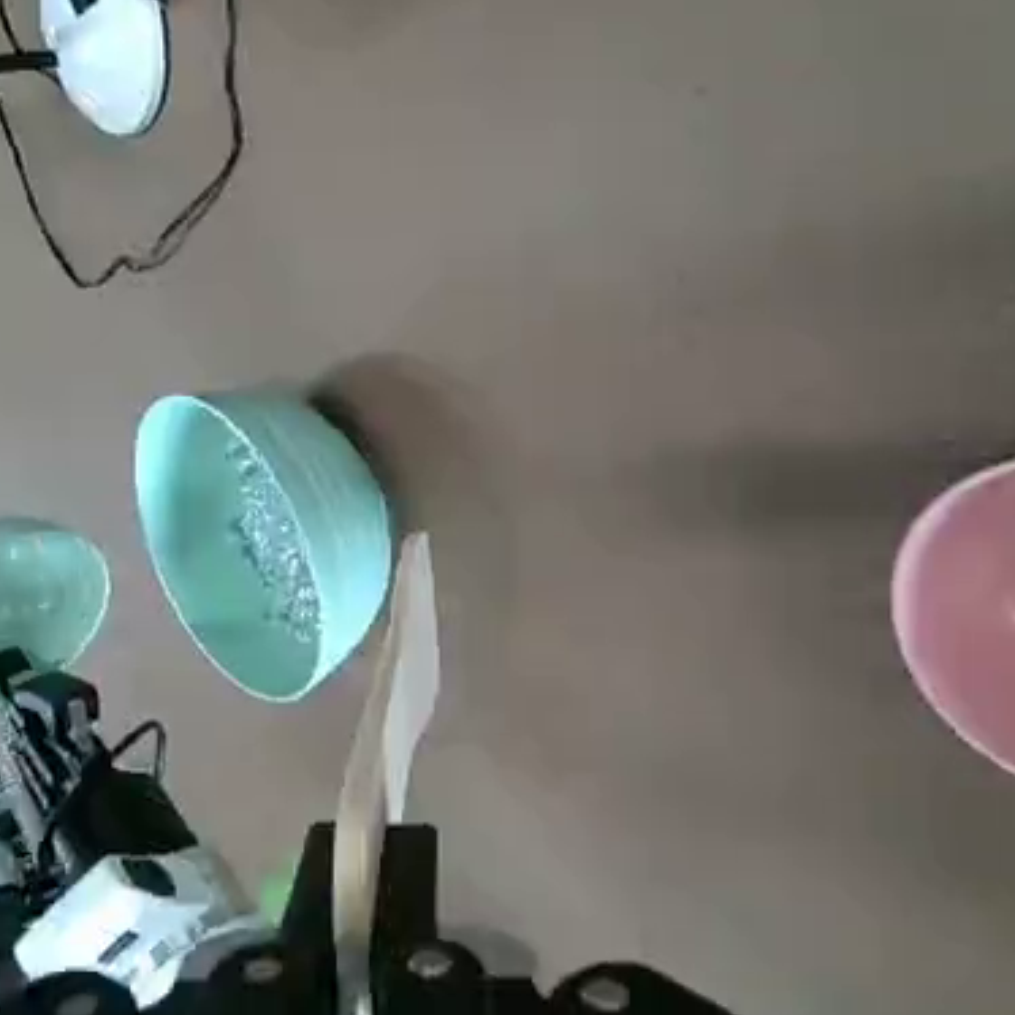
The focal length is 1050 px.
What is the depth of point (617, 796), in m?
0.600
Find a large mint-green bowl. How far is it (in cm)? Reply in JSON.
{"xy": [191, 492], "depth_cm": 71.0}
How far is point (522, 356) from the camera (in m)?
0.539
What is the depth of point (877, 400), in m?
0.408
